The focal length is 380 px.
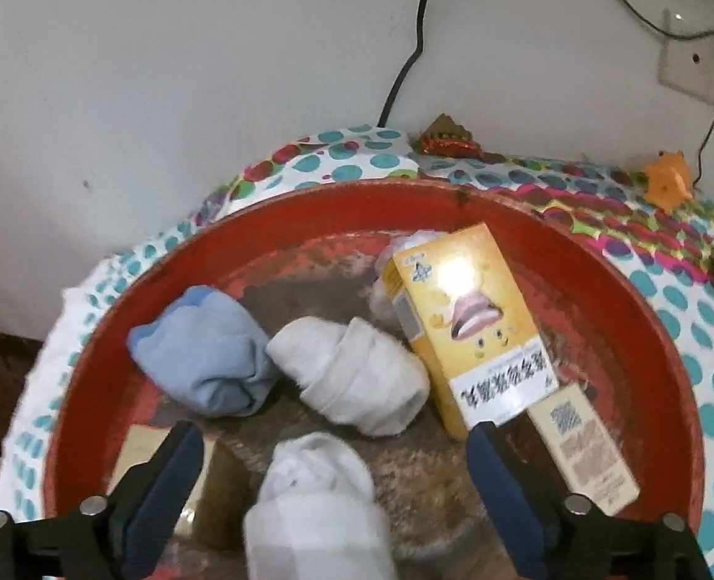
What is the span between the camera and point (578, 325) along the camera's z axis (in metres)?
0.204

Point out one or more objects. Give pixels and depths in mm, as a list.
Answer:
- smaller beige box (585,454): 126 mm
- red basin (645,346): 160 mm
- yellow carton (473,329): 156 mm

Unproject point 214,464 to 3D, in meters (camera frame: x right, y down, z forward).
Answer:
(-0.053, 0.065, 0.126)

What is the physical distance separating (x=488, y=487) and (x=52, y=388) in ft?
1.719

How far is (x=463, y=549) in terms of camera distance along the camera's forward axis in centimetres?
13.0

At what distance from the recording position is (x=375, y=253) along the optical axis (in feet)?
0.861

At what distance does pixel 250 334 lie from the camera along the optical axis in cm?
17.9

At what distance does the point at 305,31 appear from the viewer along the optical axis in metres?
0.304

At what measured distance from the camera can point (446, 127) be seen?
1.144ft

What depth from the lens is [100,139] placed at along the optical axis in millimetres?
405

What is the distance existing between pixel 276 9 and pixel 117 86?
0.220m

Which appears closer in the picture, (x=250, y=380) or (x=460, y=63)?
(x=250, y=380)

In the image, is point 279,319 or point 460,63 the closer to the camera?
point 279,319

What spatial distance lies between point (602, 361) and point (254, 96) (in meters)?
0.389

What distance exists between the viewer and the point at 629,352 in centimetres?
17.2

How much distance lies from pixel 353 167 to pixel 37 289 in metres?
0.886

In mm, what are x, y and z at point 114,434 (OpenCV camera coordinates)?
(-139, 81, 177)

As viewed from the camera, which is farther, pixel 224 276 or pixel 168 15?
pixel 168 15
